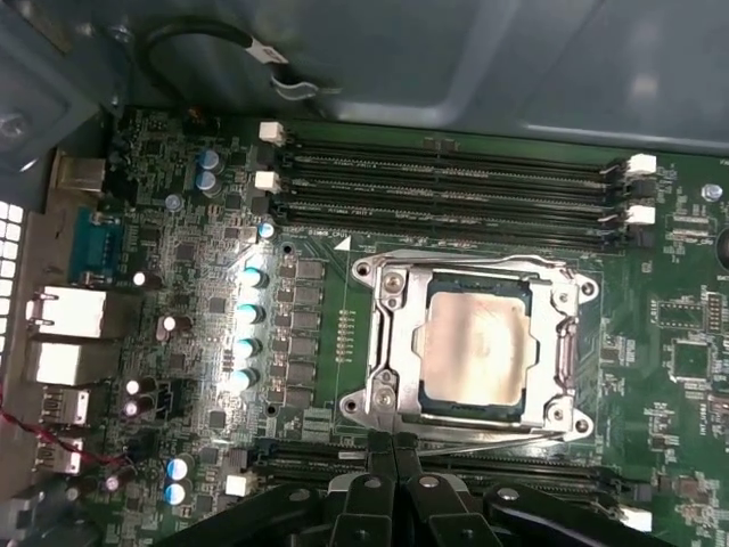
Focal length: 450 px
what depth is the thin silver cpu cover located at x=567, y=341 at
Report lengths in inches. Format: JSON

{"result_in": 7.1}

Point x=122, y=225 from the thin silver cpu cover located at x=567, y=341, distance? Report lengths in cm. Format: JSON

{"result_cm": 18.9}

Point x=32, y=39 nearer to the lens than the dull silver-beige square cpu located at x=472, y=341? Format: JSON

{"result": true}

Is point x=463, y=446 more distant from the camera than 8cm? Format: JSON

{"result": true}

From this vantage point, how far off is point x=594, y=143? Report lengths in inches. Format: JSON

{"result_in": 7.6}

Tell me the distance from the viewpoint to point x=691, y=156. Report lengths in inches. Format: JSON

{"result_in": 7.6}

